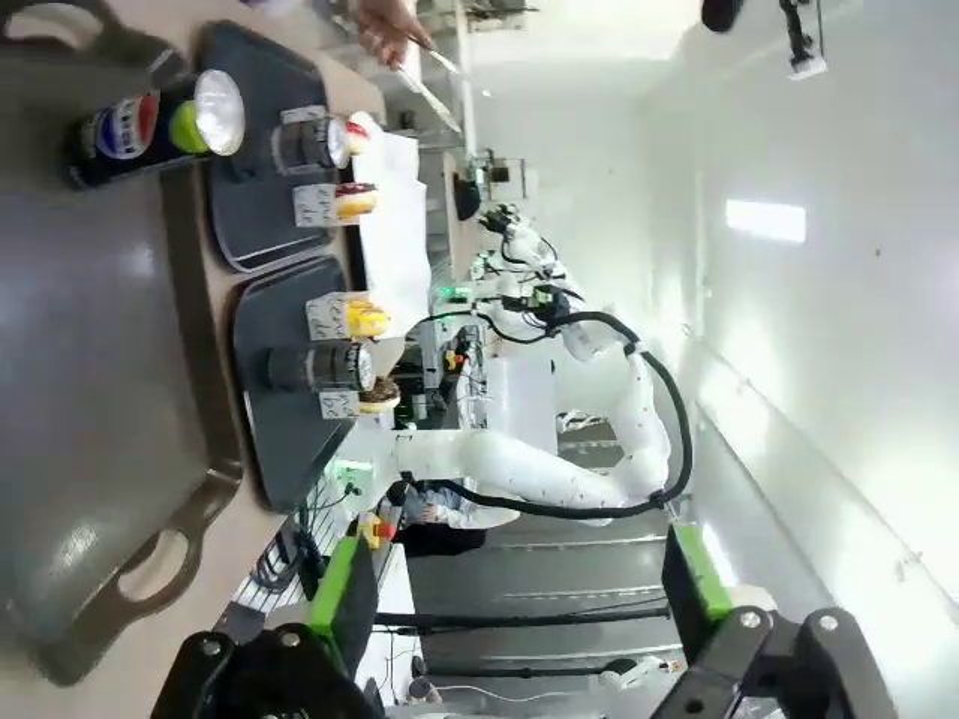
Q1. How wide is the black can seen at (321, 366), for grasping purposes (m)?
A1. 0.049 meters

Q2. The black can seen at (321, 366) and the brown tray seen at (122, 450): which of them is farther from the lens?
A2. the black can

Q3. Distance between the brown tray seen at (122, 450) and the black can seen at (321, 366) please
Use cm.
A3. 24.0 centimeters

